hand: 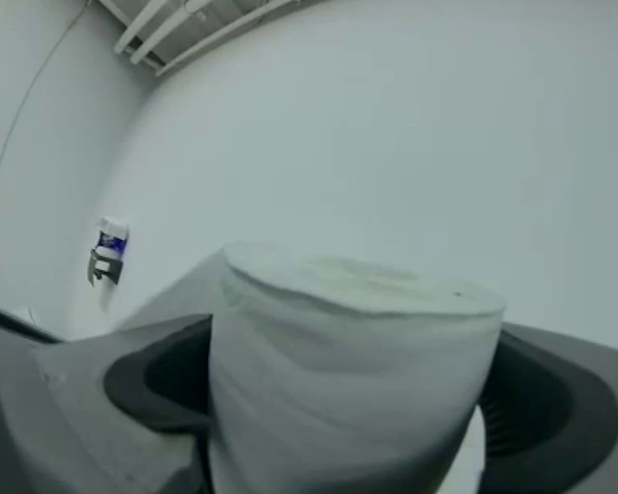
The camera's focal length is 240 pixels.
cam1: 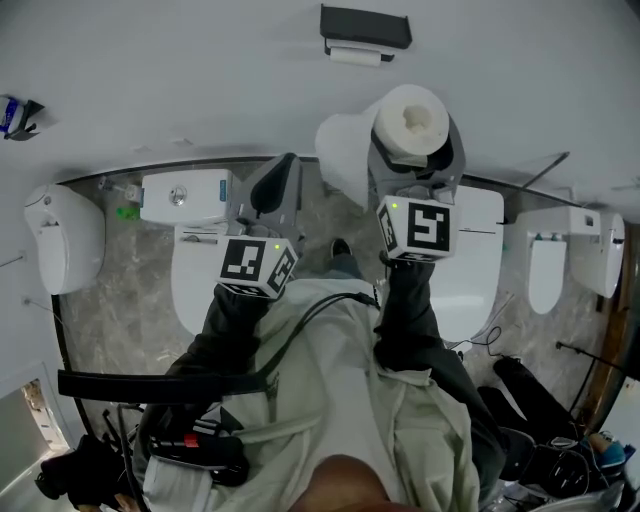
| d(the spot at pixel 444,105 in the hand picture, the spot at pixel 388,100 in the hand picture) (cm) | 13.6 |
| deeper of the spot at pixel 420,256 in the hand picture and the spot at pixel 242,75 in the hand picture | spot at pixel 242,75 in the hand picture |
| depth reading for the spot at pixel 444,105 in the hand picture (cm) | 39.7 |
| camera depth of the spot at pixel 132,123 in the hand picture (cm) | 184.1 |
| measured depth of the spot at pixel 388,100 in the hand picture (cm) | 47.5 |
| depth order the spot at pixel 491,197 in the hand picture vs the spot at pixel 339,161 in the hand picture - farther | spot at pixel 339,161 in the hand picture |
